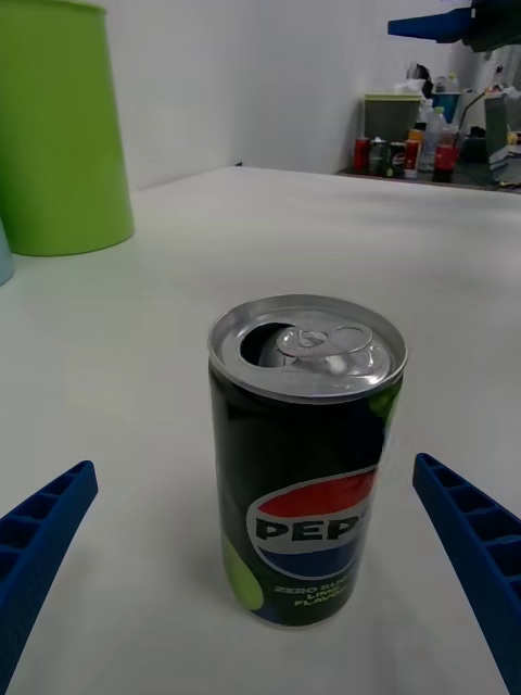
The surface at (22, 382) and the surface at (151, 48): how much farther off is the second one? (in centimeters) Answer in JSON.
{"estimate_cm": 39.7}
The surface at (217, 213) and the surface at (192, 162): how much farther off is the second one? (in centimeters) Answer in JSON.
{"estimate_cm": 22.2}
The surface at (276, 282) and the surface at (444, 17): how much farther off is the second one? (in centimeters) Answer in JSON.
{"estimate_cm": 8.9}
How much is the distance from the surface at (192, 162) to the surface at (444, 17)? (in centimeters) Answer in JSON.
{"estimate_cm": 48.7}
